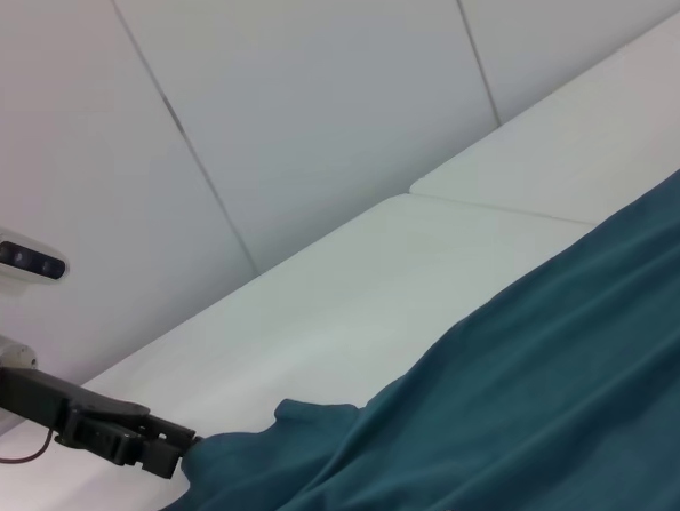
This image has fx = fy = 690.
From where the picture was taken, the point at (133, 320) is about 85.5 cm away.
Seen from the camera, the white panelled wall near (311, 116) lies at a depth of 86.4 cm.
The point at (136, 392) lies at roughly 69.1 cm from the camera.
The camera is separated from the point at (223, 165) by 84.5 cm.
Looking at the point at (271, 279) and the point at (472, 437), the one further back is the point at (271, 279).
As far as I can tell, the point at (674, 357) is 40.6 cm from the camera.
From where the picture was taken, the point at (556, 361) is about 45.0 cm away.
Measured in 3D, the distance from the point at (472, 437) to the white panelled wall near (311, 116) is 54.0 cm.
